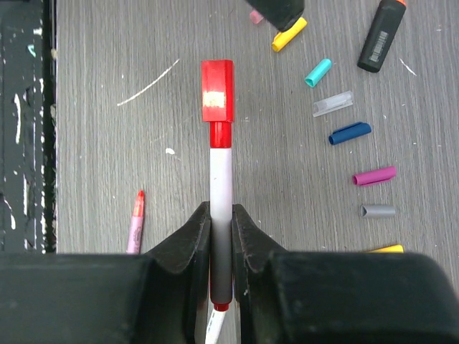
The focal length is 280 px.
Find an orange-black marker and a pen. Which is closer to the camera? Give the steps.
Orange-black marker: at (388, 12), depth ≈ 28.8 cm
Pen: at (219, 71), depth ≈ 10.7 cm
Depths: 10.7 < 28.8
Closer: pen
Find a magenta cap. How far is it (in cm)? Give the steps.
Location: (383, 175)
Endpoints: (353, 182), (396, 172)
Apparent size = √((396 − 353)² + (182 − 172)²) = 44 px
Actual size ≈ 4.4 cm
Depth = focal length × actual size ÷ apparent size = 280 × 4.4 ÷ 44 = 28.0 cm
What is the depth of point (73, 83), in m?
0.288
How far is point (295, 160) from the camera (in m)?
0.291
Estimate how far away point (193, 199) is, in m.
0.285
